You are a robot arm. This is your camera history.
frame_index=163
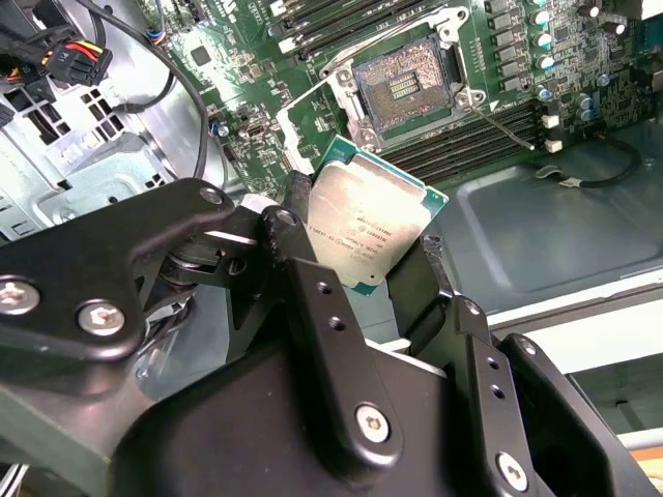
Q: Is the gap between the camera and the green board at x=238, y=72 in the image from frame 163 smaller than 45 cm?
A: Yes
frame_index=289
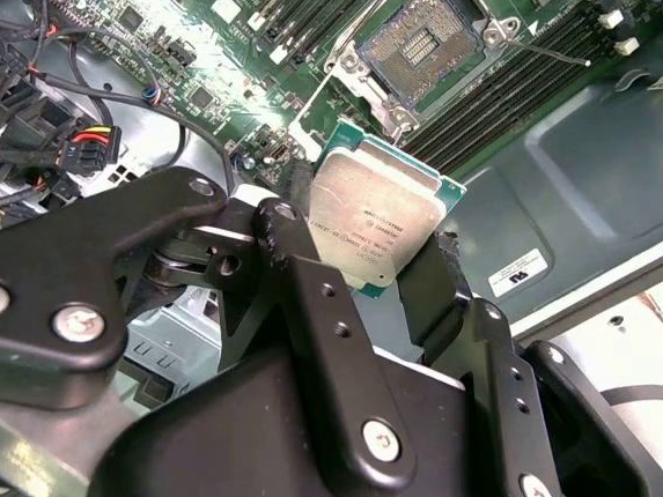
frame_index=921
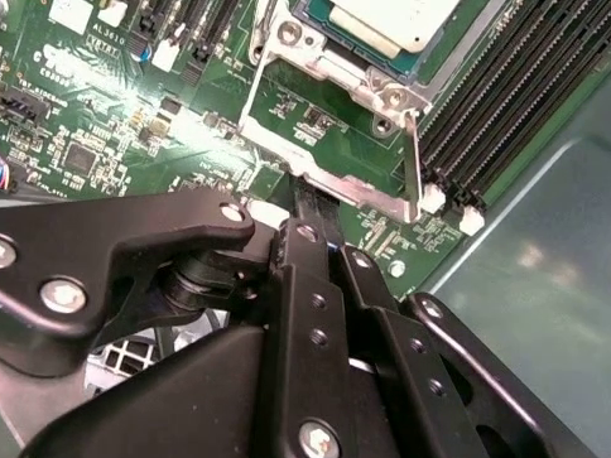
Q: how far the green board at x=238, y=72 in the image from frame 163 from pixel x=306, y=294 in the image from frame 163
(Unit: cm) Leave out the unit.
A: 25
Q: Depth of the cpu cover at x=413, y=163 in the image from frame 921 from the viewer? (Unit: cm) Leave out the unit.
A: 19
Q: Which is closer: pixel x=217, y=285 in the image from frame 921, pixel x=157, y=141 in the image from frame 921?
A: pixel x=217, y=285 in the image from frame 921
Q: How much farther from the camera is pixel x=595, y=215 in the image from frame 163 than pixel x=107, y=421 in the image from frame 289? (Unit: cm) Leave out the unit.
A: 19
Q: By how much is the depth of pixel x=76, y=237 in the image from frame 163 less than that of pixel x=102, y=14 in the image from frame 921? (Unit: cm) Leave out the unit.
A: 8
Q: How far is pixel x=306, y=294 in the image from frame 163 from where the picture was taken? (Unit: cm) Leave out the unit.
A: 8
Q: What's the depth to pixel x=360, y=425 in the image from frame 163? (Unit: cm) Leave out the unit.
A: 6
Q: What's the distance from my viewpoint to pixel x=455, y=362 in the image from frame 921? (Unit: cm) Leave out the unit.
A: 11
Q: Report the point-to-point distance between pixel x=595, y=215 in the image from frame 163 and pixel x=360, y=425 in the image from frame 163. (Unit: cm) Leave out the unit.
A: 26
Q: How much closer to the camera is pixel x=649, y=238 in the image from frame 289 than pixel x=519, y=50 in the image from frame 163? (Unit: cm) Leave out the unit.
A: 8
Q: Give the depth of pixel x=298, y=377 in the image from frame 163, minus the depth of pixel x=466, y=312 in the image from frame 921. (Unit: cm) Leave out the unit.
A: -14
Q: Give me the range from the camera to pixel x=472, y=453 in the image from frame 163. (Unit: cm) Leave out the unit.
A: 7
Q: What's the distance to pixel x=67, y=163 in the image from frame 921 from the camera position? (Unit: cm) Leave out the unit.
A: 20
